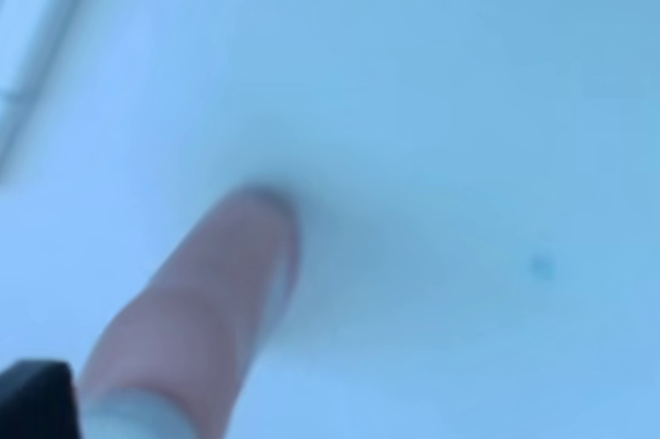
In photo terms, if a rope tied to the small pink bottle at (161, 381) is pulled leftwards, does the small pink bottle at (161, 381) move away from the centre or toward the centre?
away from the centre
Could the gripper sweep through the whole right half of the photo and hit the small pink bottle at (161, 381)?
no
